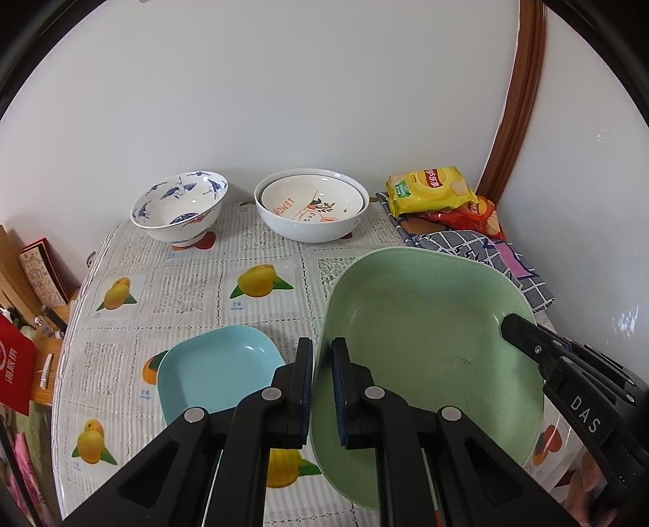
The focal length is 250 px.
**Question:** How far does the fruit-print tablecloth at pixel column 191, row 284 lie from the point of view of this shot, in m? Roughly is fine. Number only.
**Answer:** 0.34

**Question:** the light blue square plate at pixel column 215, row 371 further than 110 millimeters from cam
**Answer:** yep

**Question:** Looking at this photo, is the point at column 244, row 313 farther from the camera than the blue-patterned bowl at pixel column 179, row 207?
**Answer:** nope

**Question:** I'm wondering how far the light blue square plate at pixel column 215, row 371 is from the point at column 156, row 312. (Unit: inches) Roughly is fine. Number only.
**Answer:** 5

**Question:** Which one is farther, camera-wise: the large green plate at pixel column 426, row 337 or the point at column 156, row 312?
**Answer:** point at column 156, row 312

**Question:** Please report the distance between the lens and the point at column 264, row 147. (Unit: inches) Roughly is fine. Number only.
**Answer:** 17

